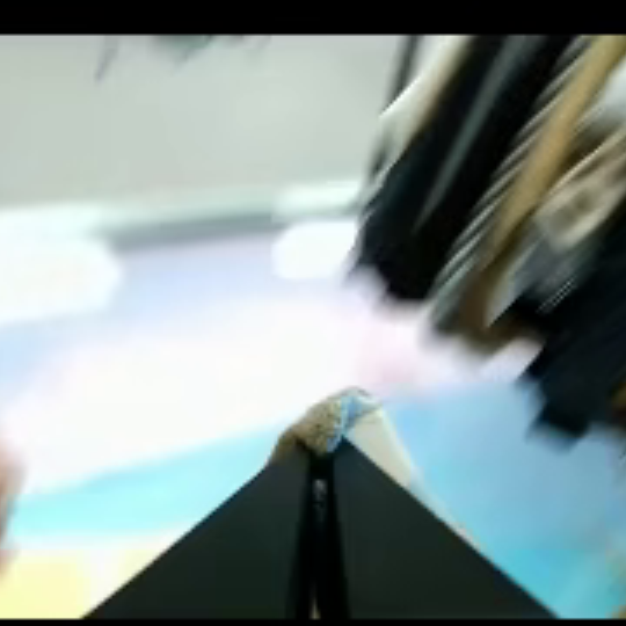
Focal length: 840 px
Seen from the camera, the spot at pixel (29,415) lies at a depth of 84 centimeters.
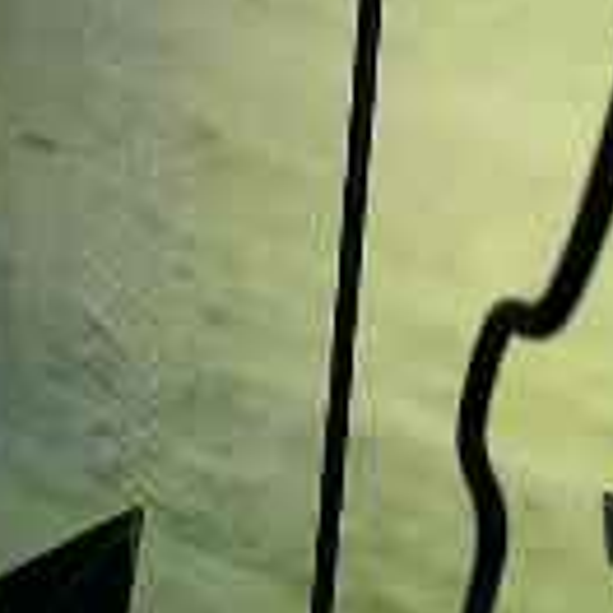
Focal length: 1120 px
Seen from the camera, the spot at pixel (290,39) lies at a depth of 25 centimeters.
